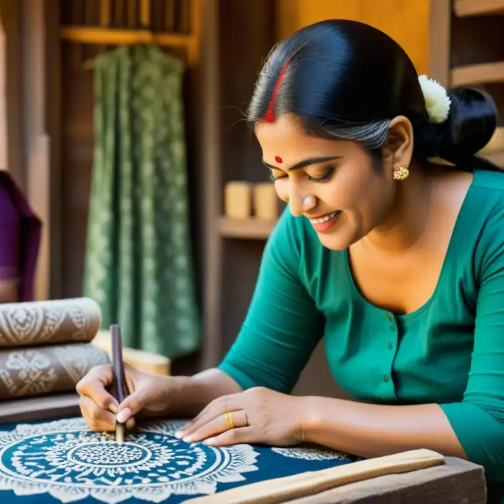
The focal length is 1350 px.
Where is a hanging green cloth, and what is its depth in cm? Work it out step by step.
Pixel: (140, 203)
Endpoints: (132, 48), (151, 352)
Apparent size = √((151 − 132)² + (352 − 48)²) = 305 px
Actual size ≈ 75.6 cm
Distance from the camera = focal length × actual size / apparent size = 1350 × 75.6 / 305 = 334.6 cm
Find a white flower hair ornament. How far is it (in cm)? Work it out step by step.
Pixel: (434, 100)
Endpoints: (426, 75), (443, 121)
Apparent size = √((443 − 426)² + (121 − 75)²) = 49 px
Actual size ≈ 5.9 cm
Distance from the camera = focal length × actual size / apparent size = 1350 × 5.9 / 49 = 162.6 cm
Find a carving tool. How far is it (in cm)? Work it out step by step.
Pixel: (117, 376)
Endpoints: (116, 324), (120, 442)
Apparent size = √((120 − 116)² + (442 − 324)²) = 118 px
Actual size ≈ 14.1 cm
Distance from the camera = focal length × actual size / apparent size = 1350 × 14.1 / 118 = 161.3 cm
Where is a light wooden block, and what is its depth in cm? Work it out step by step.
Pixel: (134, 356)
Endpoints: (93, 338), (170, 371)
Apparent size = √((170 − 93)² + (371 − 338)²) = 84 px
Actual size ≈ 12.8 cm
Distance from the camera = focal length × actual size / apparent size = 1350 × 12.8 / 84 = 205.7 cm
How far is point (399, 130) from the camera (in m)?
1.547
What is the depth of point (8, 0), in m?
3.212
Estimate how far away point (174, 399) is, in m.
1.609
